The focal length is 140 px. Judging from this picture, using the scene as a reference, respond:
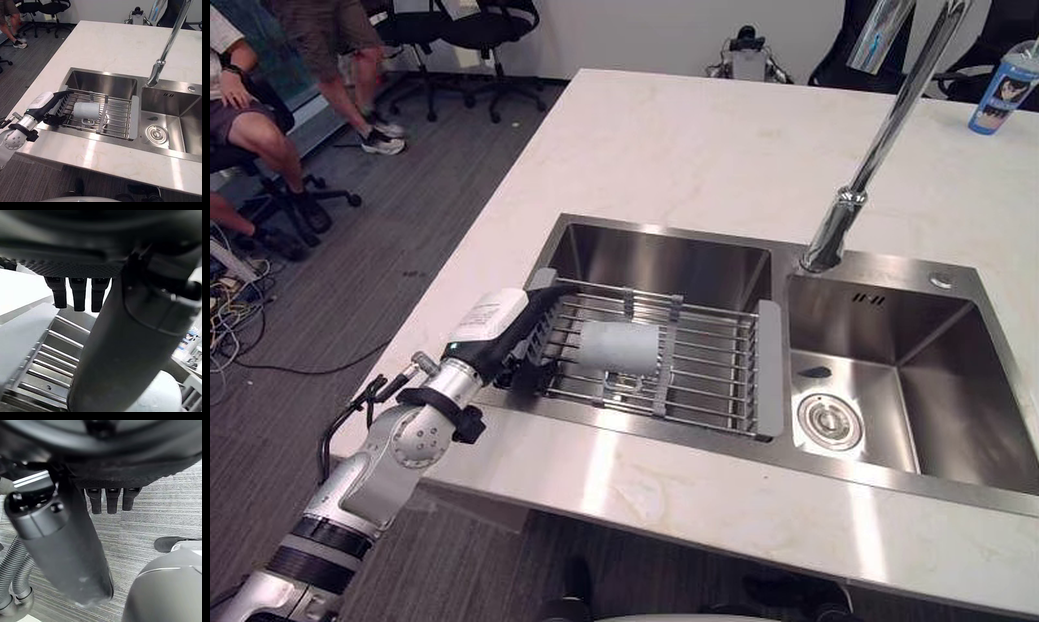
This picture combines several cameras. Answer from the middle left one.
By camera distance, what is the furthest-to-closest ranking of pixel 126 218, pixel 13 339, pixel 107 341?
pixel 13 339 → pixel 107 341 → pixel 126 218

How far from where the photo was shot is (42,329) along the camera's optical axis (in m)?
0.138

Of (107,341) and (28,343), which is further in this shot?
(28,343)

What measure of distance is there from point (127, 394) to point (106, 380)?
0.015 m

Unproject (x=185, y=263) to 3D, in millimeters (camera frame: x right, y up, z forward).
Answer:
(28, 16, 52)

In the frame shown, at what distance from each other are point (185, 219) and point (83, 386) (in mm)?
82

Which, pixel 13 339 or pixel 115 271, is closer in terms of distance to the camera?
pixel 115 271

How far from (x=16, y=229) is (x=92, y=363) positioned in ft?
0.201

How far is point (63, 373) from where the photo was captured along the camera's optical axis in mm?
167

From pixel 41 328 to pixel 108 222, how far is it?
0.392ft

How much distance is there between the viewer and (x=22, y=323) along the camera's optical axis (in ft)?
0.412

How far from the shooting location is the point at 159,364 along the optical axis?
0.063 m

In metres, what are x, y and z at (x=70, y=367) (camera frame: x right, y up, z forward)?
(-0.039, -0.072, 0.179)

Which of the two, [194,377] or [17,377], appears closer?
[17,377]

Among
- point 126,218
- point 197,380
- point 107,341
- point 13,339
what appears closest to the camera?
point 126,218

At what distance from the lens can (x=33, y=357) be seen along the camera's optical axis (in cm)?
15.6

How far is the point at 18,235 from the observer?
45 millimetres

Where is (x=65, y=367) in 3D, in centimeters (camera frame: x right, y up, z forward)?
(-4.5, -7.2, 17.8)

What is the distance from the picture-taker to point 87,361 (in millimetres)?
74

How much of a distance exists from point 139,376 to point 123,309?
0.033 meters

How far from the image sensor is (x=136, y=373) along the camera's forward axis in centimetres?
6.4

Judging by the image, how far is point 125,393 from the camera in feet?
0.238

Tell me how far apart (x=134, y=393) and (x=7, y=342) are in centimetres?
8.4
